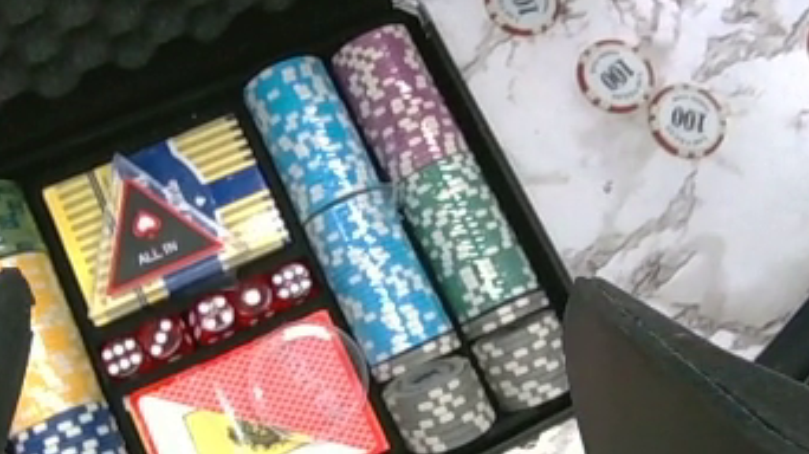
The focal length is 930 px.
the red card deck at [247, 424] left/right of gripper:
Left
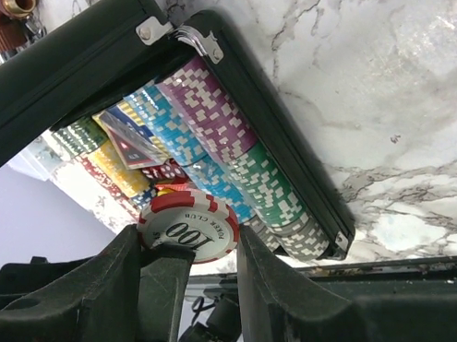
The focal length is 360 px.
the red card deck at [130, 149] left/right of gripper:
Left
